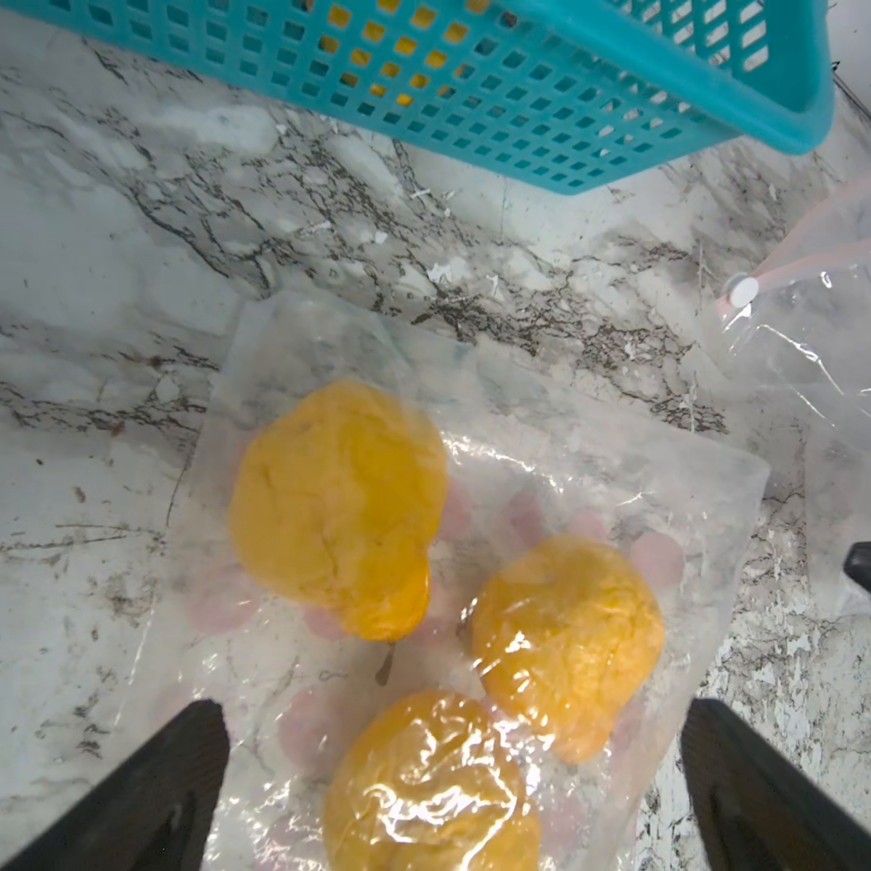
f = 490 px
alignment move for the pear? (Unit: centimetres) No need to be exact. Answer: left 0 centimetres, down 7 centimetres
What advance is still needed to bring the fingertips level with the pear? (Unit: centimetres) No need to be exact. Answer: approximately 3 centimetres
